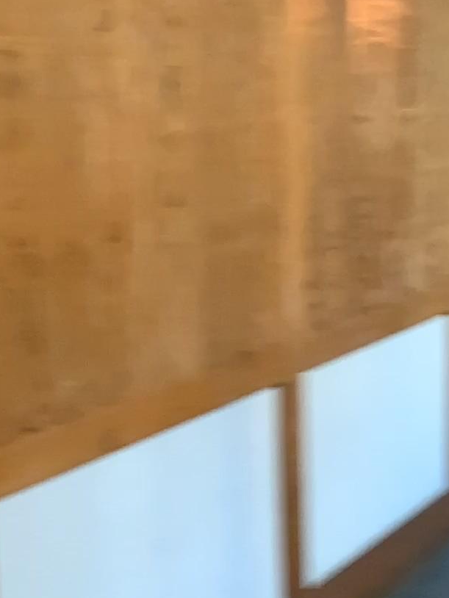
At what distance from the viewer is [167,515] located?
9.12 ft

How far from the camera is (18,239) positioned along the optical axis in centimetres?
222

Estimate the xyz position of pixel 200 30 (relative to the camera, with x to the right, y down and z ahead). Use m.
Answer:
(-0.06, -0.62, 2.72)

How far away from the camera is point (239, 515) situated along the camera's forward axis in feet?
10.1

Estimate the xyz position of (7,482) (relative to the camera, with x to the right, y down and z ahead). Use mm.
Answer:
(-419, 354, 2247)

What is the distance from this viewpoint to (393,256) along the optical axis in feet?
12.4

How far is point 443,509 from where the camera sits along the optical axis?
4293 mm

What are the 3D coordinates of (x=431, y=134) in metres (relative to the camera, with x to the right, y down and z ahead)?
(0.69, -0.55, 3.97)

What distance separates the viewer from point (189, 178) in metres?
2.72

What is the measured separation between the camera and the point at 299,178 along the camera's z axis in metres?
3.17

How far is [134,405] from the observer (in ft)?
8.54

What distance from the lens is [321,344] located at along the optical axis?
337 cm
